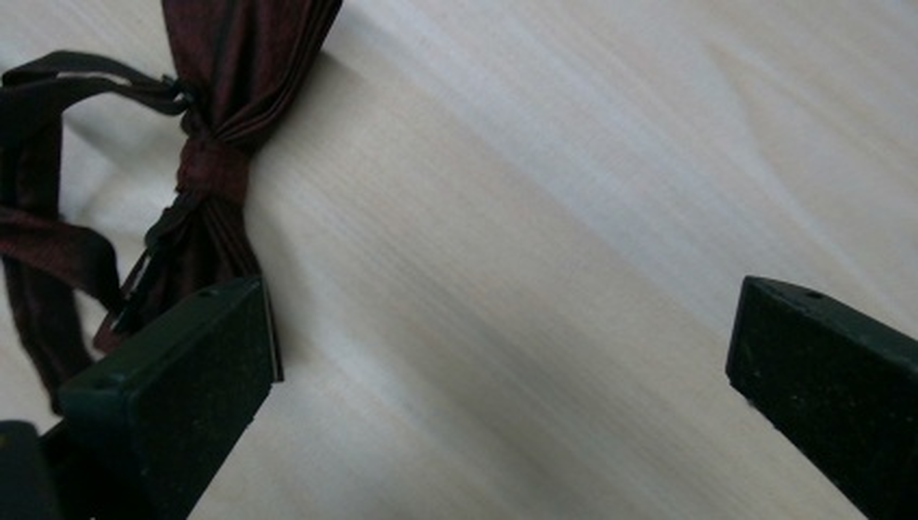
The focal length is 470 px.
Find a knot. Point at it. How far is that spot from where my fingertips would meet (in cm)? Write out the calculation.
Where the fingertips would meet: at (495, 295), depth ~ 11.2 cm
Knot: at (215, 163), depth ~ 13.1 cm
Ahead = object depth - fingertip depth = 13.1 - 11.2 = 1.9 cm
Right of the fingertips ~ -7.7 cm
Down from the fingertips ~ -3.6 cm
Total distance = sqrt(ahead**2 + right**2 + down**2) = sqrt(1.9**2 + (-7.7)**2 + (-3.6)**2) = 8.7 cm
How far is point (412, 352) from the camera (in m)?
0.15
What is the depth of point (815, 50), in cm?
14.8
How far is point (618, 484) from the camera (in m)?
0.15
